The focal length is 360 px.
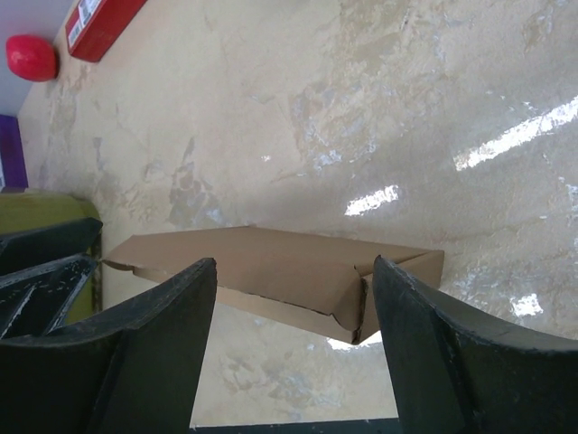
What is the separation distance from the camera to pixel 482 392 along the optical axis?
0.204ft

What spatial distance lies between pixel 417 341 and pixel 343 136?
236 millimetres

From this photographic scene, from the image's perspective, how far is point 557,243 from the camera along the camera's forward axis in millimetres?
220

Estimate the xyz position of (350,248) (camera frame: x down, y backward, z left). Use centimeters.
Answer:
(1.9, -26.0, -4.0)

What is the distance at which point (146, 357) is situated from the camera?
81mm

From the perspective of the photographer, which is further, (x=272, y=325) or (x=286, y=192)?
(x=272, y=325)

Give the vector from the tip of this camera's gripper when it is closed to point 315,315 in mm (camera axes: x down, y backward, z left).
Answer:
(24, -11, -10)

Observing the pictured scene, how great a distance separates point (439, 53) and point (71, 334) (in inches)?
10.84

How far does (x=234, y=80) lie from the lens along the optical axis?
0.38 m

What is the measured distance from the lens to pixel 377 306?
0.456 feet

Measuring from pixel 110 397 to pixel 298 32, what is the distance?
333 mm

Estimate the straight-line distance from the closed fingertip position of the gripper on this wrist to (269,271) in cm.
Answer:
4.8

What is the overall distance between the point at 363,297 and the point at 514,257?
0.437 feet

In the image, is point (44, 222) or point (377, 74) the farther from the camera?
point (44, 222)

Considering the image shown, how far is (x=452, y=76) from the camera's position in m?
0.25

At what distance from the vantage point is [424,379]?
8.9 cm

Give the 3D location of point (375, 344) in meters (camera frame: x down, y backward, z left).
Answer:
(0.104, -0.302, -0.067)

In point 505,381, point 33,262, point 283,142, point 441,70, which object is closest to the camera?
point 505,381

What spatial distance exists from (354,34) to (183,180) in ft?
0.86

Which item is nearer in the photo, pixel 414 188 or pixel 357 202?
pixel 414 188

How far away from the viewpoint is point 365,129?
0.29 metres

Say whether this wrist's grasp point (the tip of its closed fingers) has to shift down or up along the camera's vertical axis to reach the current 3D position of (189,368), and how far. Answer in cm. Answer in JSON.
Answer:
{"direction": "down", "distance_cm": 2.8}

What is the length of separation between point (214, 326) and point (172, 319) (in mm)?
352

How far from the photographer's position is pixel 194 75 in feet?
1.36

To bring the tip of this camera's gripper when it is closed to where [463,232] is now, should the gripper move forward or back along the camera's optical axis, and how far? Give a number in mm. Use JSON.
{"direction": "forward", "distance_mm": 104}

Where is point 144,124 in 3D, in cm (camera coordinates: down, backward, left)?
(-13.5, -48.7, 20.8)

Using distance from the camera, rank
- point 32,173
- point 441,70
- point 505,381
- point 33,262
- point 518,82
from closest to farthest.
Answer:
point 505,381
point 518,82
point 441,70
point 33,262
point 32,173
